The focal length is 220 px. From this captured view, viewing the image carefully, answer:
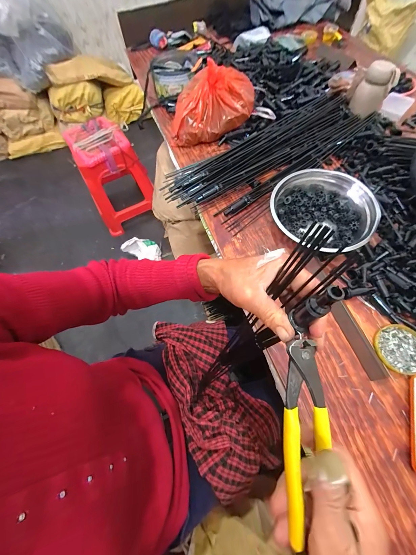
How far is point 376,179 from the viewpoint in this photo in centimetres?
56.6

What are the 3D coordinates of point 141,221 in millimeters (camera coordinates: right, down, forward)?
(-475, -400, 1605)

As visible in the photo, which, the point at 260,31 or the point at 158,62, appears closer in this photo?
the point at 158,62

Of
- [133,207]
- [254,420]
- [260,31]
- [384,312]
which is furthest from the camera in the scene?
[133,207]

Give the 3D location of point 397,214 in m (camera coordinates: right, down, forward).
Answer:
(0.440, -0.147, 0.521)

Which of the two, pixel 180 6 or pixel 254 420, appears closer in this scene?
pixel 254 420

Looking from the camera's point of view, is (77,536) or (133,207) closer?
(77,536)

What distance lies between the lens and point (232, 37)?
102.8cm

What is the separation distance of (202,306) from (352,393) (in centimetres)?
89.1

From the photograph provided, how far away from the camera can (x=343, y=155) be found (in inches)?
24.73

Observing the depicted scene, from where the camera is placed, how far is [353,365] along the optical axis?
1.312ft

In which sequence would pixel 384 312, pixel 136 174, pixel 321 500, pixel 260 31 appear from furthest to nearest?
pixel 136 174, pixel 260 31, pixel 384 312, pixel 321 500

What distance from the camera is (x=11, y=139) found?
1845 mm

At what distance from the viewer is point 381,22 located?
4.509 ft

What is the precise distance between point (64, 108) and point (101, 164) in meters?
1.218

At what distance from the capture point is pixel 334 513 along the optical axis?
0.541 feet

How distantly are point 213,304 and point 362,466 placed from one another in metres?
0.909

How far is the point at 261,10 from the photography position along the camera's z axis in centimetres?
98.9

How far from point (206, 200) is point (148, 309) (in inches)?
32.36

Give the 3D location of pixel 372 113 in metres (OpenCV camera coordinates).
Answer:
(0.458, -0.457, 0.626)

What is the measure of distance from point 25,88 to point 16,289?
7.285ft

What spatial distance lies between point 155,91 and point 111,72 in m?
1.467

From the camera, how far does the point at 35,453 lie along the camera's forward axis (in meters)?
0.180
